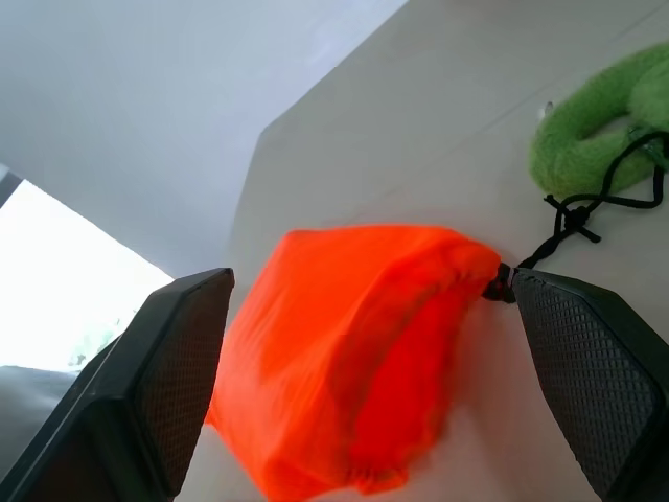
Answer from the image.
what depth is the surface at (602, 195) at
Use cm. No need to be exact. The surface at (602, 195) sits about 17 cm away.
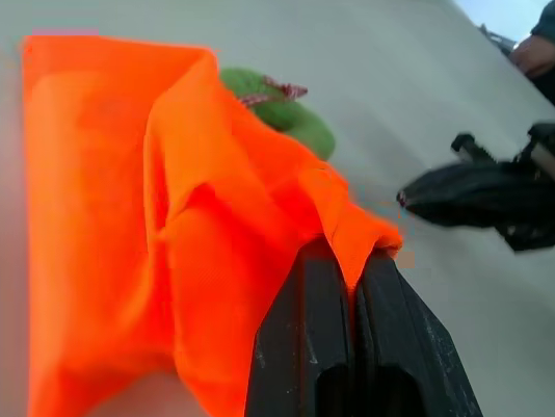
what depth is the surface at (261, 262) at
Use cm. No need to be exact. The surface at (261, 262) sits about 10 cm away.
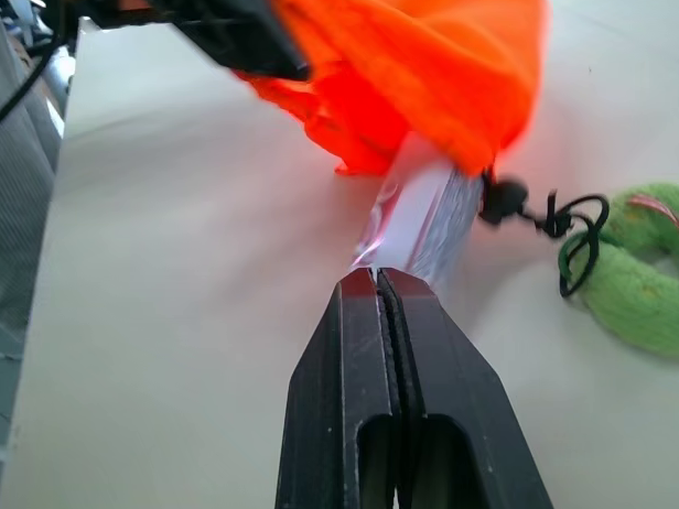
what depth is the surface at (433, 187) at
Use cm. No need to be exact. The surface at (433, 187) sits about 14 cm away.
